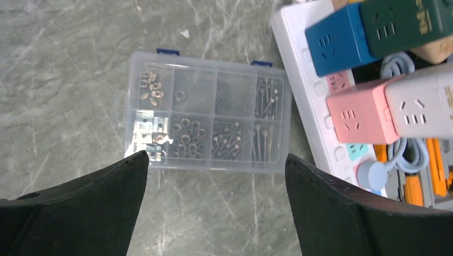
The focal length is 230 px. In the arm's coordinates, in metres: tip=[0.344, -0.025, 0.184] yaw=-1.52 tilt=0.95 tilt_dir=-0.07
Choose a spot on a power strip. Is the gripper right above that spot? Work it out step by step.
Power strip: pixel (338, 157)
Spot straight below the gripper: (200, 148)
Error right in the image ≈ 0.166 m
Error up in the image ≈ -0.008 m
Image right, in the arm's axes = (cos(yaw), sin(yaw)) = (cos(-1.52), sin(-1.52)) = (0.051, -0.999)
Image up, in the arm's axes = (-sin(yaw), cos(yaw)) = (0.999, 0.051)
Move = error right · image right + error up · image up = 0.166 · (0.051, -0.999) + (-0.008) · (0.999, 0.051) = (0.000, -0.166) m
New position = tip + move = (0.344, -0.025) + (0.000, -0.166) = (0.344, -0.191) m
Distance to move = √(0.000² + (-0.166)²) = 0.166 m
Lined up (within 0.02 m)? 0.166 ≥ 0.02, so no
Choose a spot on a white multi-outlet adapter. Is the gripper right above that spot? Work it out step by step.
White multi-outlet adapter: pixel (419, 94)
Spot straight below the gripper: (200, 148)
Error right in the image ≈ 0.181 m
Error up in the image ≈ 0.053 m
Image right, in the arm's axes = (cos(yaw), sin(yaw)) = (cos(-1.52), sin(-1.52)) = (0.051, -0.999)
Image up, in the arm's axes = (-sin(yaw), cos(yaw)) = (0.999, 0.051)
Move = error right · image right + error up · image up = 0.181 · (0.051, -0.999) + 0.053 · (0.999, 0.051) = (0.062, -0.178) m
New position = tip + move = (0.344, -0.025) + (0.062, -0.178) = (0.406, -0.203) m
Distance to move = √(0.062² + (-0.178)²) = 0.188 m
Lined up (within 0.02 m)? 0.188 ≥ 0.02, so no
